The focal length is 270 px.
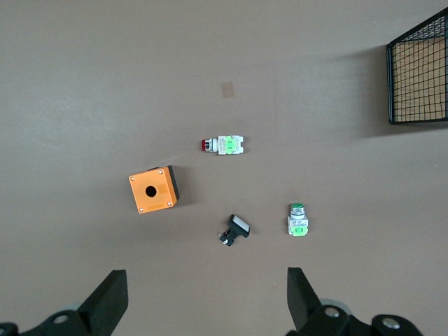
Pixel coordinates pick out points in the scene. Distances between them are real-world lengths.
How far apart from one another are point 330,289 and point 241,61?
1.724 ft

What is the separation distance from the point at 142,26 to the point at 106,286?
1.792 feet

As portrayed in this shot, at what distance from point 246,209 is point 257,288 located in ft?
0.615

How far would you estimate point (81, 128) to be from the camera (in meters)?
0.572

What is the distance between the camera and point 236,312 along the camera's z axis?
0.619 metres

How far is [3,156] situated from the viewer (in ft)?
1.928

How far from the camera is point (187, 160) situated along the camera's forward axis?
573 millimetres

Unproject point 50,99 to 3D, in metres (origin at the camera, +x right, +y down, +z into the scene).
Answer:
(-0.369, -0.150, 0.566)

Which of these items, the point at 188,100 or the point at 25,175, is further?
the point at 25,175

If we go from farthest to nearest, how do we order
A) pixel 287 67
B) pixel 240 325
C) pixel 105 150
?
pixel 240 325 > pixel 105 150 > pixel 287 67

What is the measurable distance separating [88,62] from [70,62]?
3.6 centimetres

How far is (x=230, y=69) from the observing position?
0.543 m

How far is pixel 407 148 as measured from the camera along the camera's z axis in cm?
55.0

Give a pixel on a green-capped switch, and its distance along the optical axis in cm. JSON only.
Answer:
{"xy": [297, 218], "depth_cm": 55.4}

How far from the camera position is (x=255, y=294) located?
0.611m

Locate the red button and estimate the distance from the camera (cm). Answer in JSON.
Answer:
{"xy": [225, 146], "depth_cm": 53.8}

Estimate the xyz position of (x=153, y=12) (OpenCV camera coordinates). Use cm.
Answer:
(-14.4, -31.5, 53.3)

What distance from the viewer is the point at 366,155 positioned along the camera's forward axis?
556 mm

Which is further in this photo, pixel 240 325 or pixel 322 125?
pixel 240 325

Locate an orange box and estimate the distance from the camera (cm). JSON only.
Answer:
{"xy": [153, 189], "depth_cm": 53.0}
